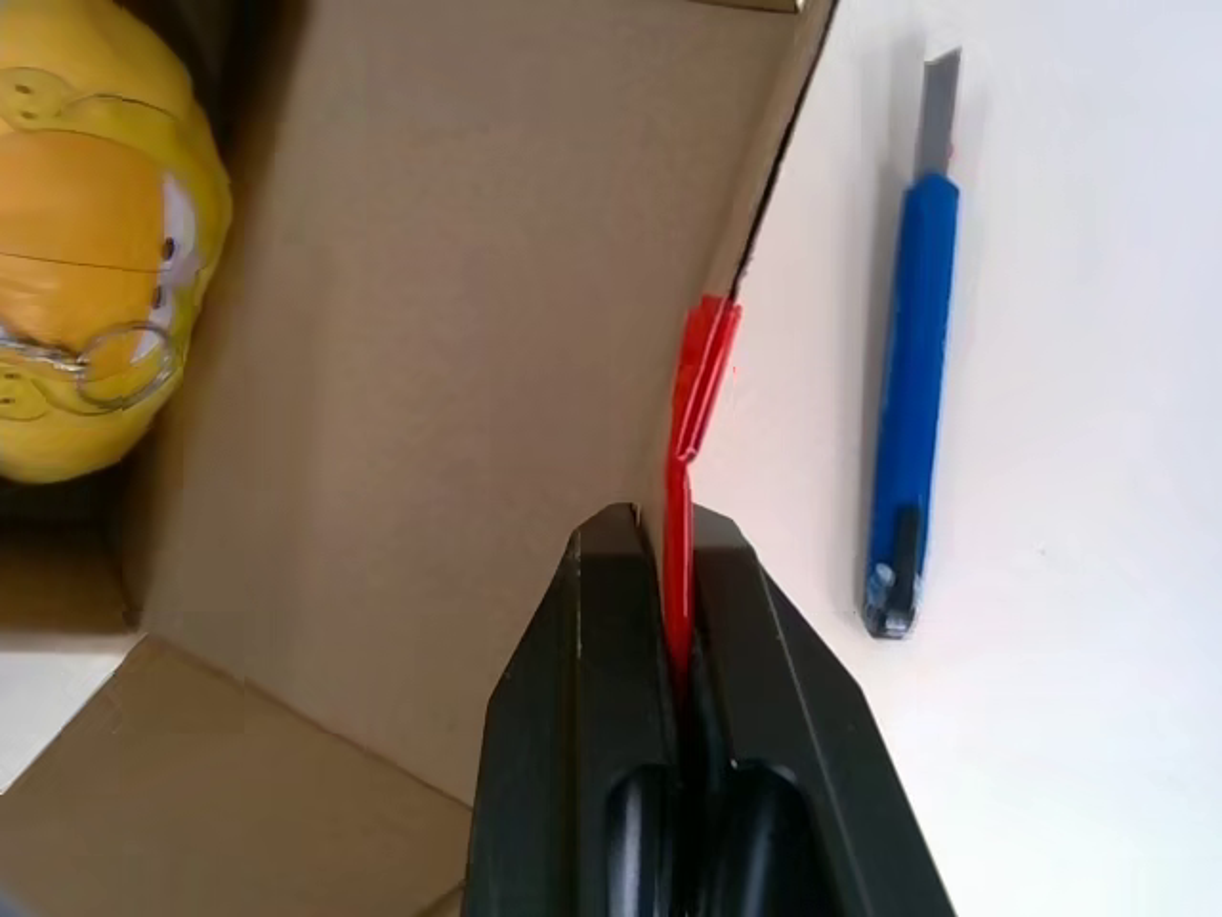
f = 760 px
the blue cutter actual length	16.4 centimeters
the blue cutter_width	1.5 centimeters
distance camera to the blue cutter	20.5 centimeters
